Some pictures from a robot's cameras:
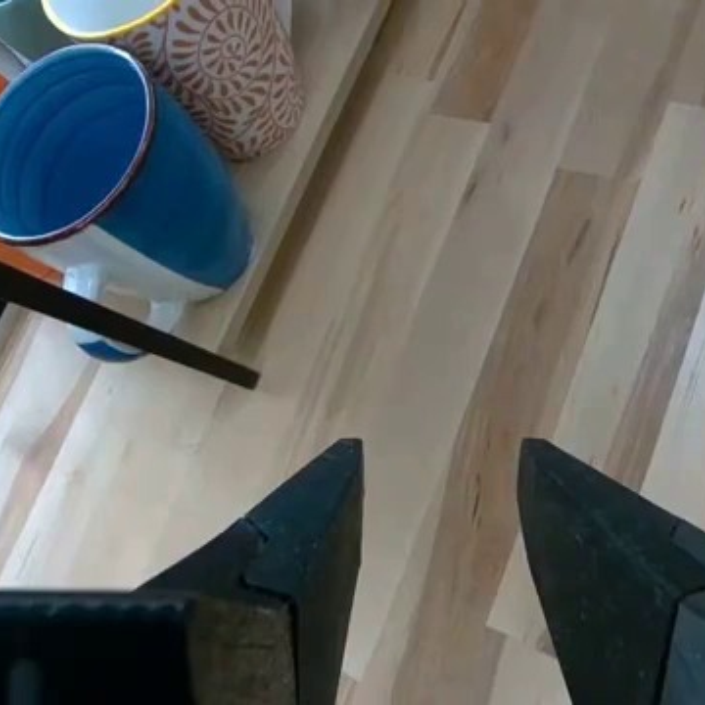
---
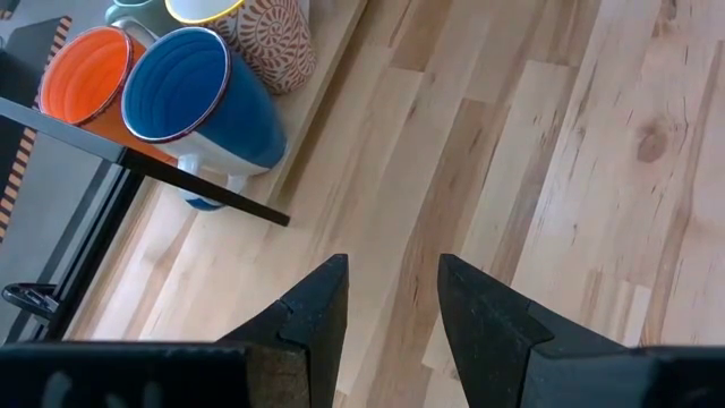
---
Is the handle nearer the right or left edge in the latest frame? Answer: left
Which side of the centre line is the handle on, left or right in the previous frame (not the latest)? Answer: left
